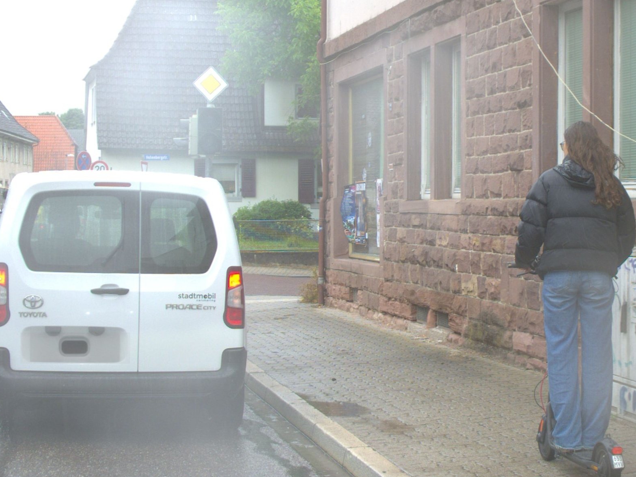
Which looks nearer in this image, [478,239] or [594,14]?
[594,14]

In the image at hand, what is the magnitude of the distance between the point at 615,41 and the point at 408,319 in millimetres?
6214

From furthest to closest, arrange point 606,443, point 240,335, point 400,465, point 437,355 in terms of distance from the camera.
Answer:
1. point 437,355
2. point 240,335
3. point 400,465
4. point 606,443

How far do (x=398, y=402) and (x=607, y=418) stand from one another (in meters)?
3.63

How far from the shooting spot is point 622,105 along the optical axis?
10476mm

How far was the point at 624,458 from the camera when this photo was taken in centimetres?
709

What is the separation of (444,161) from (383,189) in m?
3.56

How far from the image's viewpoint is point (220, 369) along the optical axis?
29.7ft

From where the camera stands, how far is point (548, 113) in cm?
1154

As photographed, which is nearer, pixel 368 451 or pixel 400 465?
pixel 400 465

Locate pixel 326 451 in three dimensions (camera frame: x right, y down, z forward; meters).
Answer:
(0.06, 1.38, 9.06)

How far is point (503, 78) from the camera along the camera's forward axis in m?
12.6

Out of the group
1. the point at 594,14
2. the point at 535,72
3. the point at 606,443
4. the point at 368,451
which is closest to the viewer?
the point at 606,443

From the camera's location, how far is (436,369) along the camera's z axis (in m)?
12.4

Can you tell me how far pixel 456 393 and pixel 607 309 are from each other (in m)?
3.85

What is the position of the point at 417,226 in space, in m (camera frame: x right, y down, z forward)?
(1.11, -0.13, 15.51)

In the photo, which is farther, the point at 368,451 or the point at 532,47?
the point at 532,47

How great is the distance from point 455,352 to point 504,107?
2.49 metres

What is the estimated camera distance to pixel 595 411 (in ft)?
23.0

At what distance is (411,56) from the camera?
15.8 m

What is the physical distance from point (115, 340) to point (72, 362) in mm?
303

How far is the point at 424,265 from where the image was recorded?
15267 mm

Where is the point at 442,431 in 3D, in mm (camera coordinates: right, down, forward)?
(822, 1263, 9154)
